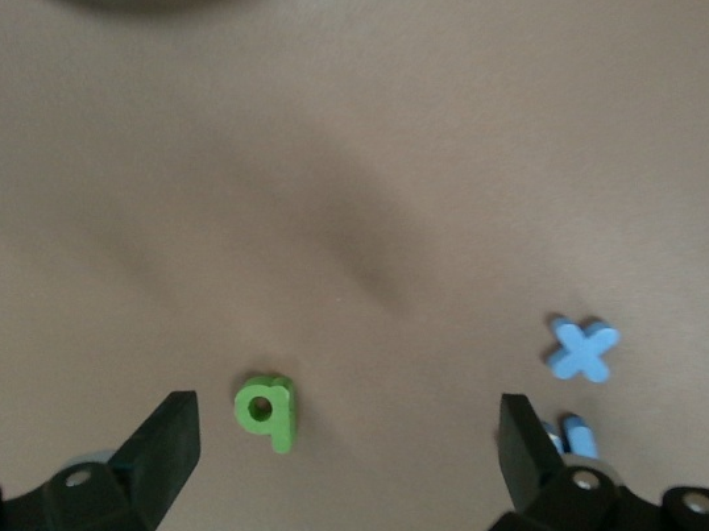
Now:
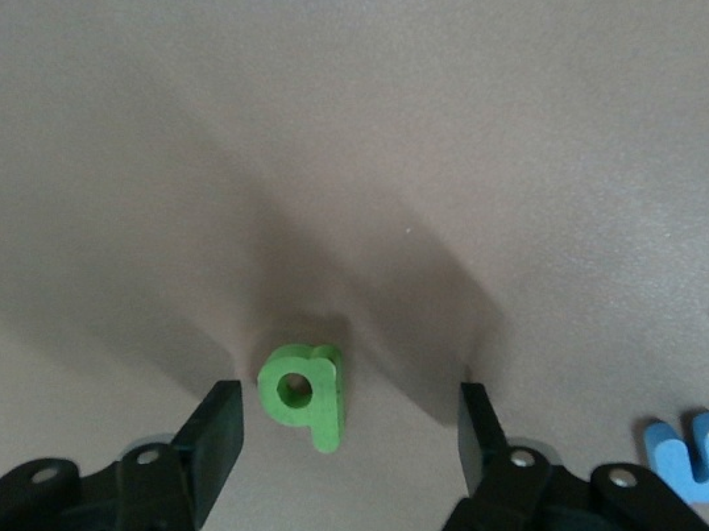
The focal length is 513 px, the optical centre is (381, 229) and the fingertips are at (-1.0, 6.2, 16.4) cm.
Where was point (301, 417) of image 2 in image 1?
[264, 427]
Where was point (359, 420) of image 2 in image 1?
[306, 430]
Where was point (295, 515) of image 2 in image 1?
[260, 503]
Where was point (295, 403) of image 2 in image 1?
[260, 418]
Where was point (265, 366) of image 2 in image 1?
[240, 392]
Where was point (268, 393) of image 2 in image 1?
[241, 410]
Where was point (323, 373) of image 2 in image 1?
[280, 396]
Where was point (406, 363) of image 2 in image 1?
[339, 389]
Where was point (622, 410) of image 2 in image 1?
[488, 423]
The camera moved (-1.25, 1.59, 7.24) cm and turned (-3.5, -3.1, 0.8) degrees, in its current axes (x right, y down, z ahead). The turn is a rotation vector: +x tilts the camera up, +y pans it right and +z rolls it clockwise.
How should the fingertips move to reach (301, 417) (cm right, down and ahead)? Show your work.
Same point in image 1: (264, 427)
Lens distortion: small, but the shift is too small to rely on once the turn is undone
Estimated depth ≈ 15.2 cm
Right of the camera = (x - centre x) * depth / focal length = (301 - 381) * 15.2 / 513 = -2.4 cm
Down from the camera = (y - centre y) * depth / focal length = (417 - 229) * 15.2 / 513 = 5.6 cm
From the fingertips = (right, down, depth) - fingertips = (-2.4, 5.6, 15.2) - (-1.0, 6.2, 16.4) = (-1.4, -0.6, -1.2) cm
Would the fingertips close on that exact spot? yes
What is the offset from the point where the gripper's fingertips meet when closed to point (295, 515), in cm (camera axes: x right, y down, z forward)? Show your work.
Same point in image 1: (260, 503)
Lens distortion: small
With the camera's turn undone = (260, 503) rotated by (3.5, 3.1, -0.8) degrees = (296, 463)
Disparity in y = 463 - 515 = -52 px
Pixels from centre = 463 - 229 = 234 px
Depth = (focal length * move down - pixels from centre * move ahead) / disparity = (513 * 1.59 - 234 * 7.24) / (-52) = (815.67 - 1694.16) / (-52) = -878.49 / (-52) = 16.9 cm
Right of the camera = (x - centre x) * depth / focal length = (295 - 381) * 16.9 / 513 = -2.8 cm
Down from the camera = (y - centre y) * depth / focal length = (515 - 229) * 16.9 / 513 = 9.4 cm
From the fingertips = (right, down, depth) - fingertips = (-2.8, 9.4, 16.9) - (-1.0, 6.2, 16.4) = (-1.8, 3.2, 0.5) cm
Would the fingertips close on that exact spot? no
